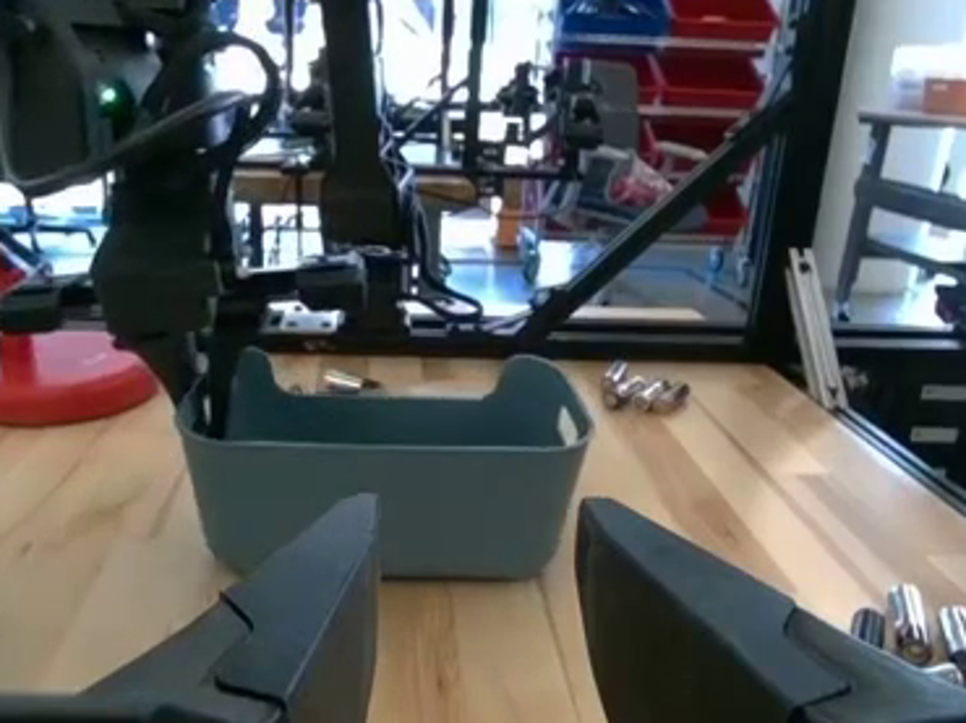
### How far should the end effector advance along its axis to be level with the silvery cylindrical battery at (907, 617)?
9 in

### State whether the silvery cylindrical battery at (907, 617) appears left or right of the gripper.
right

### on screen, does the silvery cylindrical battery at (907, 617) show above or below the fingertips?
below

